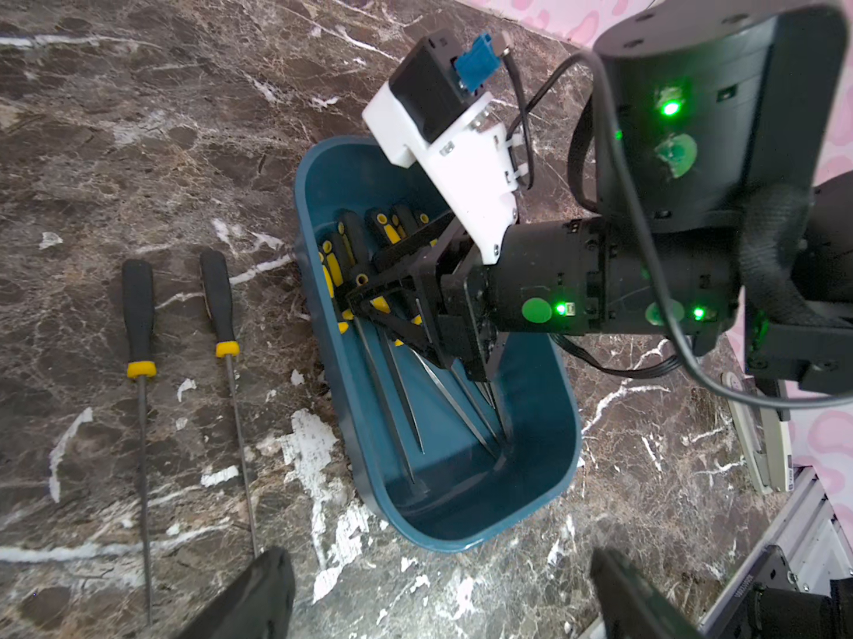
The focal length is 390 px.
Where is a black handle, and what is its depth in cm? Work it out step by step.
Pixel: (214, 266)
Endpoints: (210, 249), (226, 342)
Size in pixels = sqrt((226 - 210)^2 + (342 - 249)^2) = 94 px
True size ≈ 5.5 cm
Distance = focal length * true size / size in pixels = 390 * 5.5 / 94 = 22.8 cm
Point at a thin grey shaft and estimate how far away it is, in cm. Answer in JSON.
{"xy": [229, 365], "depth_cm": 23.5}
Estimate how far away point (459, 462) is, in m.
0.30
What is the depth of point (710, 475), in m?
0.47
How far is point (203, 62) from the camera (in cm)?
29.1
